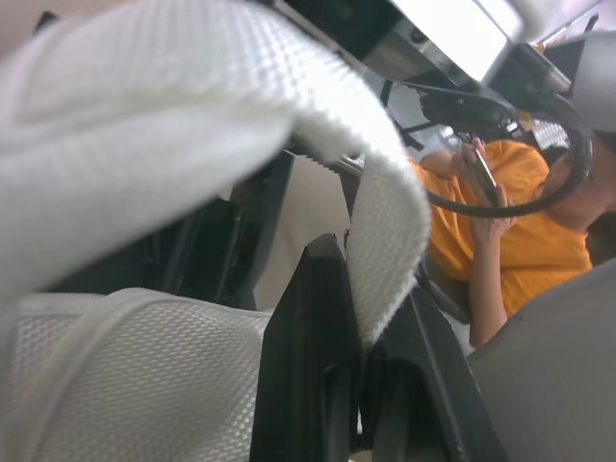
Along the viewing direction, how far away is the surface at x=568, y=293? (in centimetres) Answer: Roughly 23.3 centimetres.
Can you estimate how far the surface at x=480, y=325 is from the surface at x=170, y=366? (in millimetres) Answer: Roughly 897 millimetres.
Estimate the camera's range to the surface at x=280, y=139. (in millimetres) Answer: Roughly 76 millimetres.
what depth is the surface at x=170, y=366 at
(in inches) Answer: Roughly 3.4 inches.
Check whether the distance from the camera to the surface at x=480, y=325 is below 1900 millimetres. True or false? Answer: True.
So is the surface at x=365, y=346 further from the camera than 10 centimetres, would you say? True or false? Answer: False.
